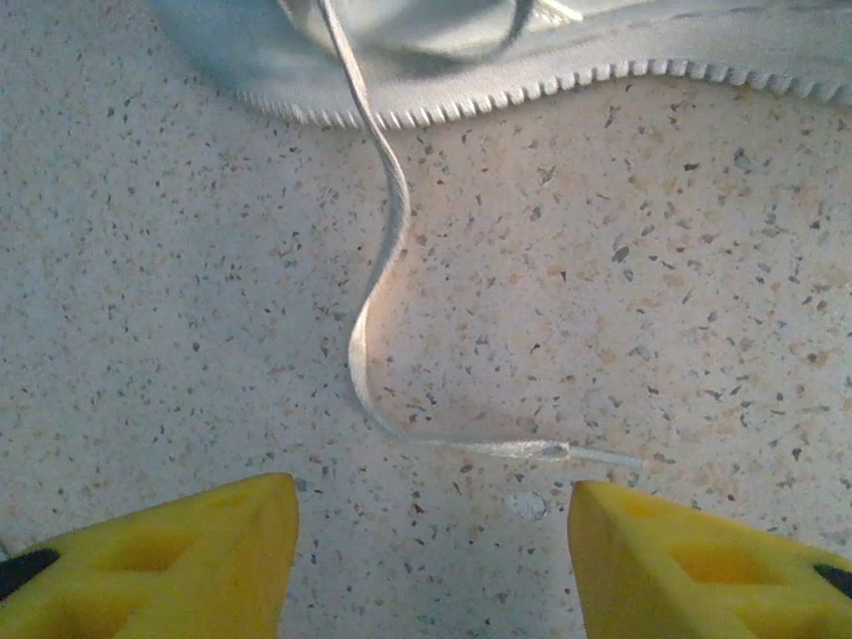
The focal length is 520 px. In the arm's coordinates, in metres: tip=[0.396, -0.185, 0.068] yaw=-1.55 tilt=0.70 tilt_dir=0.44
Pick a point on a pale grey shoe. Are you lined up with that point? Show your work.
Pale grey shoe: pixel (782, 45)
Spot straight below the gripper: (498, 470)
Offset right in the picture ≈ 0.078 m
Offset up in the picture ≈ 0.111 m
Picture right, in the arm's axes = (cos(yaw), sin(yaw)) = (cos(-1.55), sin(-1.55)) = (0.021, -1.000)
Picture up, in the arm's axes = (-sin(yaw), cos(yaw)) = (1.000, 0.021)
Move = offset right × picture right + offset up × picture up = 0.078 × (0.021, -1.000) + 0.111 × (1.000, 0.021) = (0.113, -0.076) m
Target = tip + move = (0.396, -0.185) + (0.113, -0.076) = (0.509, -0.261) m
Distance to move = √(0.113² + (-0.076)²) = 0.136 m
Lined up (within 0.02 m)? 0.136 ≥ 0.02, so no
